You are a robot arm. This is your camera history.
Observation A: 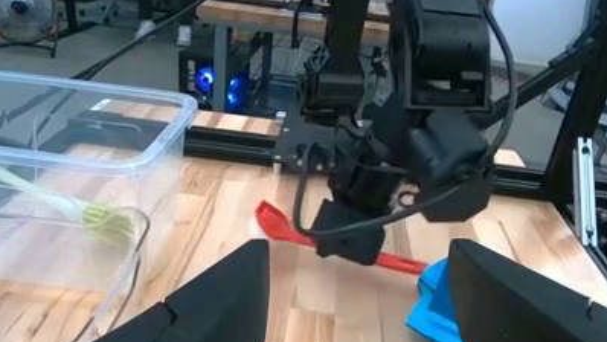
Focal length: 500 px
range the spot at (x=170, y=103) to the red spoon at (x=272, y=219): 17.2 cm.
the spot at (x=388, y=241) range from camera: 58.9 cm.
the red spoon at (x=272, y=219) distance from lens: 57.6 cm.
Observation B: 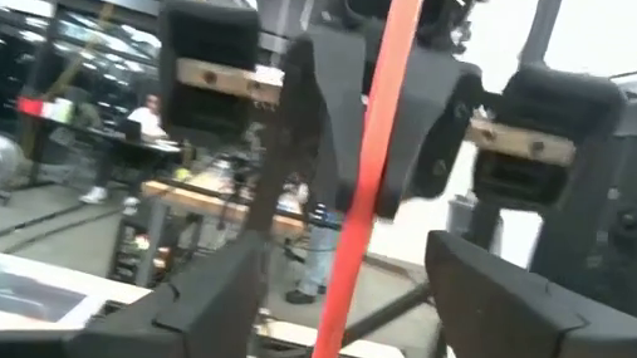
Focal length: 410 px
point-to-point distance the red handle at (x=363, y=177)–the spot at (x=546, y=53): 64.0 cm.
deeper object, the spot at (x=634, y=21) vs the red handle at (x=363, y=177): The spot at (x=634, y=21).
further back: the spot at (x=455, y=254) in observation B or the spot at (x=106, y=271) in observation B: The spot at (x=106, y=271) in observation B.
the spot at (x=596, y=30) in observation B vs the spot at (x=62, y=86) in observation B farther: The spot at (x=62, y=86) in observation B.
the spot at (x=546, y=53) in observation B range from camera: 62.9 cm.
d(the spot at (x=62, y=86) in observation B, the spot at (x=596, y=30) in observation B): 490.4 cm.
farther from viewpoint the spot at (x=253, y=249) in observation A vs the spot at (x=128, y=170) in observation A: The spot at (x=128, y=170) in observation A.
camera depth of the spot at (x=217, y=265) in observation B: 8.1 cm.
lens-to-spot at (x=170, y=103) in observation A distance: 53.4 cm.
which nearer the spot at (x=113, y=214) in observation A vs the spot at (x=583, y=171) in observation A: The spot at (x=113, y=214) in observation A.
